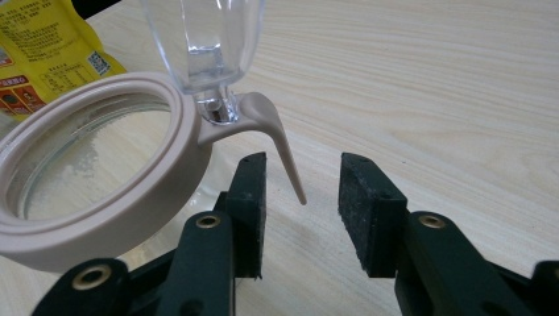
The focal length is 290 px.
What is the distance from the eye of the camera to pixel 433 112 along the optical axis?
0.204 meters

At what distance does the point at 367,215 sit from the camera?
77 mm

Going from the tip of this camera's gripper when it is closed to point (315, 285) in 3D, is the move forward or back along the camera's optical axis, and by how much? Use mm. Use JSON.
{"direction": "forward", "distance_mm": 32}

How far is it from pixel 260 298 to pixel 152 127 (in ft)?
0.567

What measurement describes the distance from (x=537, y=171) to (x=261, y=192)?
0.173 metres

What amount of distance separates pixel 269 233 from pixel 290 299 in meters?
0.038

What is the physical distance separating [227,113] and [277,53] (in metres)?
0.216

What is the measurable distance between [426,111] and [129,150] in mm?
230

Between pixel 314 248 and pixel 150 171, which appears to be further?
pixel 314 248

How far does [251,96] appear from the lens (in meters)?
0.101

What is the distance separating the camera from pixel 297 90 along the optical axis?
9.68 inches

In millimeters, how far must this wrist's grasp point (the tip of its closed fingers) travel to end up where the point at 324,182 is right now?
73

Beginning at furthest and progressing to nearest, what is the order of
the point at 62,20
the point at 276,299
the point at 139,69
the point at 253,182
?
the point at 139,69
the point at 62,20
the point at 276,299
the point at 253,182

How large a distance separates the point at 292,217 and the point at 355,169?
0.088m

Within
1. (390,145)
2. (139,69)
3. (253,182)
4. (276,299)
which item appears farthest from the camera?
(139,69)

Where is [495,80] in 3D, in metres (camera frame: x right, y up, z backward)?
(0.163, 0.058, -0.214)

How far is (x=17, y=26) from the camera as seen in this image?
216 mm

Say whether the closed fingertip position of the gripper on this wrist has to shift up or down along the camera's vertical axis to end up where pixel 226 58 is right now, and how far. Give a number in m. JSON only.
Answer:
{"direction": "up", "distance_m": 0.036}

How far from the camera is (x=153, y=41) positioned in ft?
1.163

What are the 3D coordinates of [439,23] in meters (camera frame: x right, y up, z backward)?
(0.155, 0.131, -0.275)

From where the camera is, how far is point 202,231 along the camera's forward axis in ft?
0.215

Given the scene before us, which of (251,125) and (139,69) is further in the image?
(139,69)

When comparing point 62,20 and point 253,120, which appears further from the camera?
point 62,20

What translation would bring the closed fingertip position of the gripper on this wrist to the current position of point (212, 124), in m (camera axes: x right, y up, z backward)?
(-0.031, 0.018, 0.015)

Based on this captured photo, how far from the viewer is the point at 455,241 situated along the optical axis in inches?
2.45

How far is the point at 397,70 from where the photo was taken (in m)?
0.240

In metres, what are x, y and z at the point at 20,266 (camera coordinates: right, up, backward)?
(-0.165, -0.070, -0.182)
